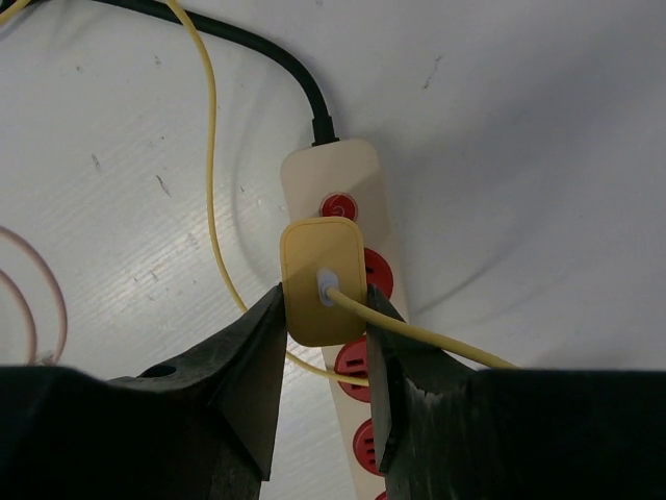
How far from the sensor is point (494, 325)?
22.8 cm

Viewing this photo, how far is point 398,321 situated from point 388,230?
0.289ft

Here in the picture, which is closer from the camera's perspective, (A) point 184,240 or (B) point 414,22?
(B) point 414,22

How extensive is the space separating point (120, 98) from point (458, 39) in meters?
0.173

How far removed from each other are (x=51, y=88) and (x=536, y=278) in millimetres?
274

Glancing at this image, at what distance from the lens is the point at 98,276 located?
0.749 feet

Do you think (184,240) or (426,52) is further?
(184,240)

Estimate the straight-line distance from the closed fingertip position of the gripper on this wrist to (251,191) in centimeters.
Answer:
9.3

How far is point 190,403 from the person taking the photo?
2.36 inches

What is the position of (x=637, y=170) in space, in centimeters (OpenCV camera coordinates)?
(15.3, -4.0, 20.9)

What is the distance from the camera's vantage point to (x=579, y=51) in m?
0.198

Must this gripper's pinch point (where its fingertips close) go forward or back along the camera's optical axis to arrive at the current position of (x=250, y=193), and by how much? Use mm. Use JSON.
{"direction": "forward", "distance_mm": 67}

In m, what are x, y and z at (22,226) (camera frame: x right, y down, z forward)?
(-0.176, -0.012, 0.224)

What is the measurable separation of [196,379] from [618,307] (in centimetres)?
23.7

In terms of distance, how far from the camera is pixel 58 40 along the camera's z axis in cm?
20.3

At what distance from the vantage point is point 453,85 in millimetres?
203

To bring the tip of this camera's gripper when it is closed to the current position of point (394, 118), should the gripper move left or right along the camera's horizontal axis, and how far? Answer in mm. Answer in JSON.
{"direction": "right", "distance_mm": 32}

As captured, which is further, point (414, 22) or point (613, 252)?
point (613, 252)

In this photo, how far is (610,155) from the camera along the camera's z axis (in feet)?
0.683

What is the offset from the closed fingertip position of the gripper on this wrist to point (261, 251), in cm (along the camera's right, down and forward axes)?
(-3.8, -1.7, 7.4)

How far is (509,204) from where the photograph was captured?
21.4 cm

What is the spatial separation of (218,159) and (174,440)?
0.584 ft

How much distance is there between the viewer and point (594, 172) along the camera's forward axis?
210 millimetres

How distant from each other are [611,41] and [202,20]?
0.199 m

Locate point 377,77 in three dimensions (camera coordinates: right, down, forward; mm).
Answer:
(18, -85, 203)
